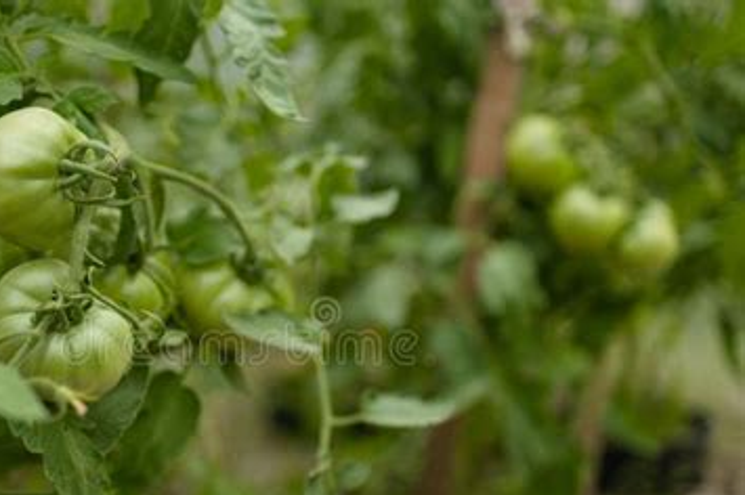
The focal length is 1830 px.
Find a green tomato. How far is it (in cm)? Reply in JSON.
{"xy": [24, 177], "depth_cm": 82.9}
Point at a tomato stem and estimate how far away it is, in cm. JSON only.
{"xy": [206, 194], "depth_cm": 94.6}
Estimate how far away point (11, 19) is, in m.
0.90
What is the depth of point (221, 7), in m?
0.93
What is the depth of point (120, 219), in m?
0.91
